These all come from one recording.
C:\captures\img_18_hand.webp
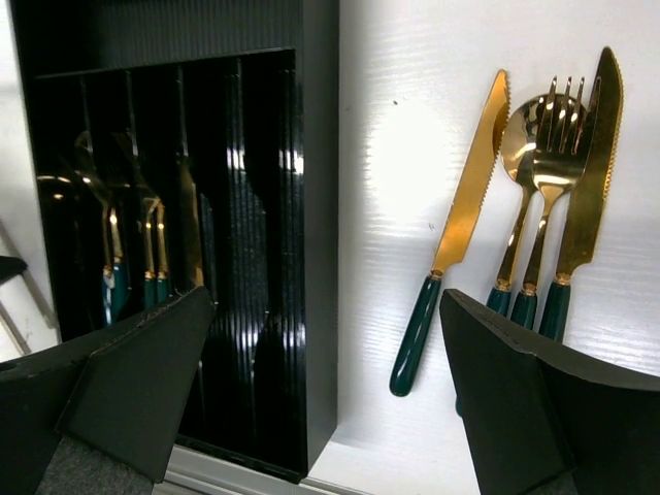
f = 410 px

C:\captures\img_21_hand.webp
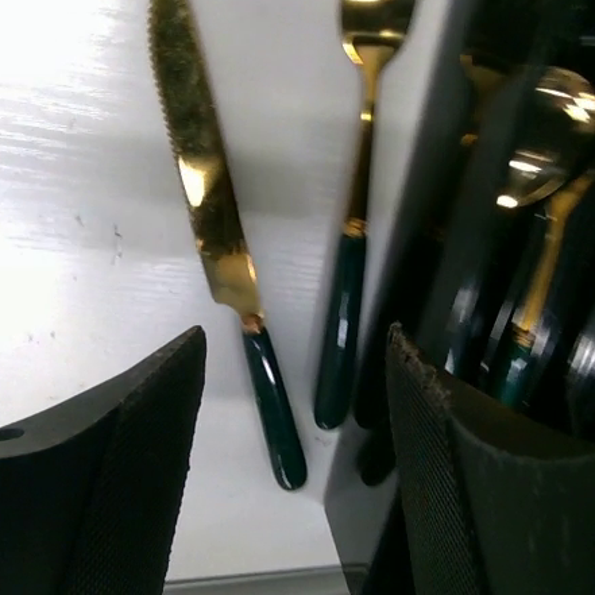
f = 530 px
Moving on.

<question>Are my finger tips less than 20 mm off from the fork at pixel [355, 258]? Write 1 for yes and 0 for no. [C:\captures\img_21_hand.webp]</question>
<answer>0</answer>
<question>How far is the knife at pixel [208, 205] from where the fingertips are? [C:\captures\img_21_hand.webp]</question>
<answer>49 mm</answer>
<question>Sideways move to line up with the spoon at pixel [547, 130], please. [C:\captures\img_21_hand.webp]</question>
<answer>76 mm to the right</answer>
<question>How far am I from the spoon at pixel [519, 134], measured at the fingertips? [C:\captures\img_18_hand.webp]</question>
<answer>134 mm</answer>
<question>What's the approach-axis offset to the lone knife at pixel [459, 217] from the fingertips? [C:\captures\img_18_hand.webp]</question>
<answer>78 mm</answer>
